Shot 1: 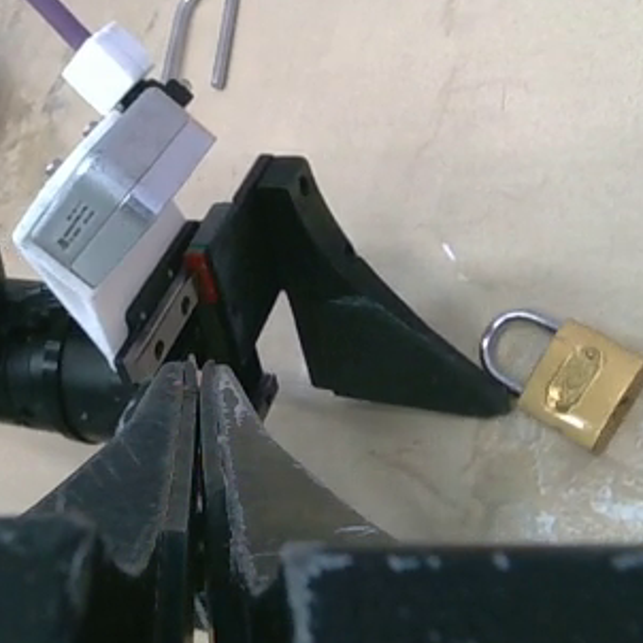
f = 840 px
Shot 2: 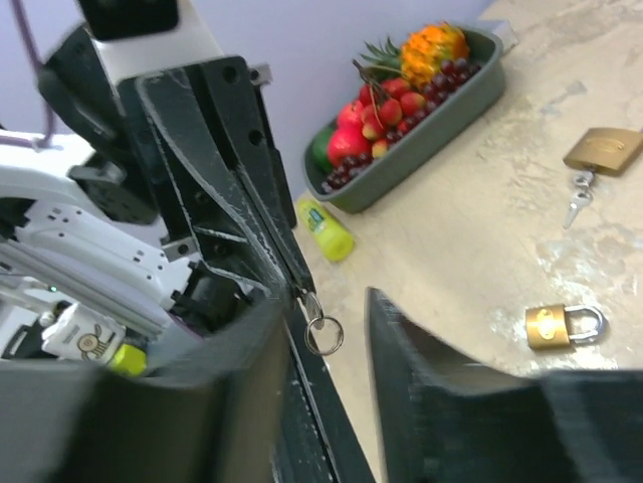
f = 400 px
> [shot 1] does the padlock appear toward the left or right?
right
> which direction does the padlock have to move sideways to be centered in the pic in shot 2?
left
